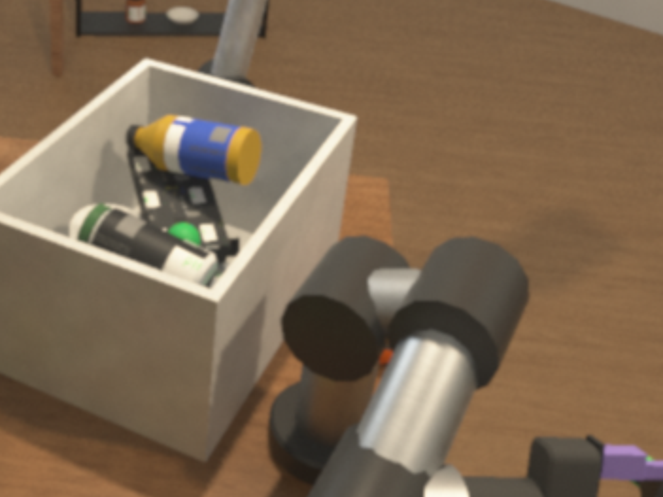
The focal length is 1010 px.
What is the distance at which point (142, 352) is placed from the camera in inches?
40.43

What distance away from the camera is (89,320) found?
103.1 centimetres

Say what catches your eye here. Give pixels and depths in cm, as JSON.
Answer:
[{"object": "jar", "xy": [146, 244], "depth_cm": 107.0}]

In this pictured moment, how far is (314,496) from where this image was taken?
2.781 feet

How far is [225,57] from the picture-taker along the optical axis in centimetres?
134.4
